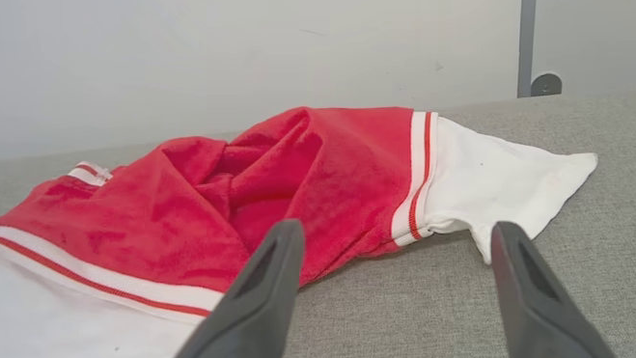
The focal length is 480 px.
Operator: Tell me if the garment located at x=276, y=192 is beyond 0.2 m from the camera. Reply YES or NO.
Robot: YES
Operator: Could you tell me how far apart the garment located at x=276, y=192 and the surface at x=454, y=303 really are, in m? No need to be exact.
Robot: 0.11 m
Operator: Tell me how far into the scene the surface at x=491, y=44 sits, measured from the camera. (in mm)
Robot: 549 mm
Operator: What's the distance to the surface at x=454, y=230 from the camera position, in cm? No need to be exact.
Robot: 25 cm
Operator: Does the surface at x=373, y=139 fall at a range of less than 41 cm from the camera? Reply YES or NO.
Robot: YES
